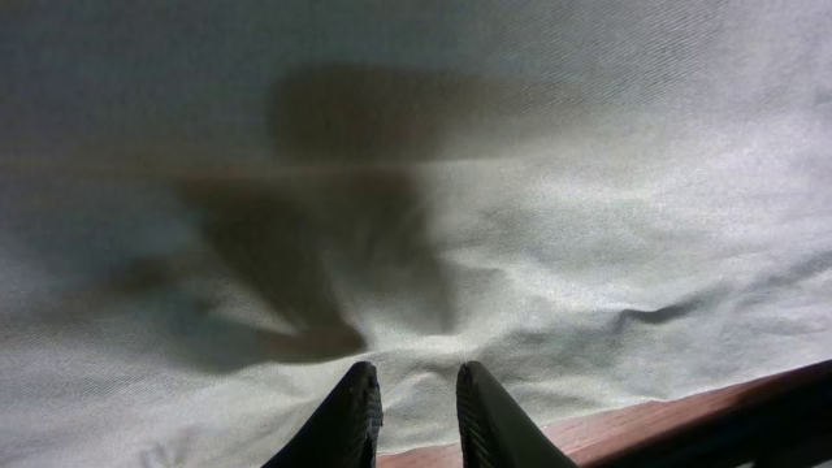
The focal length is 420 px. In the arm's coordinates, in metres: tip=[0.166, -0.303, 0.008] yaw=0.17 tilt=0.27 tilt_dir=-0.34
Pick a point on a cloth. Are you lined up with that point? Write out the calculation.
Cloth: at (417, 186)
Where the gripper would land: (401, 332)
Error right in the image ≈ 0.004 m
Error up in the image ≈ 0.041 m
Image right, in the arm's axes = (cos(yaw), sin(yaw)) = (cos(0.17), sin(0.17)) = (0.986, 0.169)
Image up, in the arm's axes = (-sin(yaw), cos(yaw)) = (-0.169, 0.986)
Move = error right × image right + error up × image up = 0.004 × (0.986, 0.169) + 0.041 × (-0.169, 0.986) = (-0.003, 0.041) m
New position = tip + move = (0.166, -0.303) + (-0.003, 0.041) = (0.163, -0.262) m
Length of the move = √((-0.003)² + 0.041²) = 0.041 m
Lined up (within 0.02 m)? 0.041 ≥ 0.02, so no
